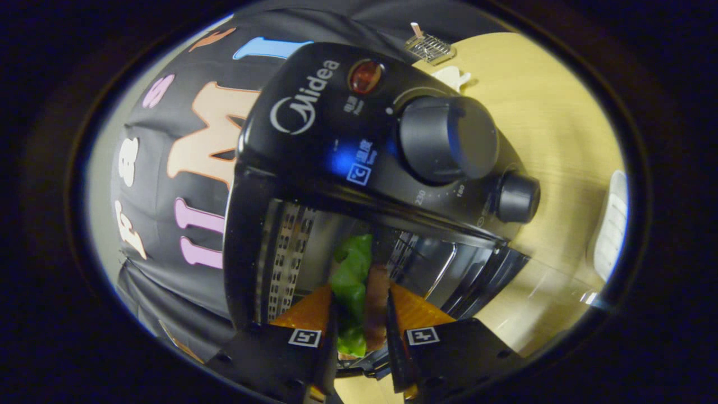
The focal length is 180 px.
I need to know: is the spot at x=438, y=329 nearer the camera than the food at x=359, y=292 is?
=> yes
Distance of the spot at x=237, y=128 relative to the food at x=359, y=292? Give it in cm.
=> 55.9 cm
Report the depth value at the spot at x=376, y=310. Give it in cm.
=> 10.0 cm
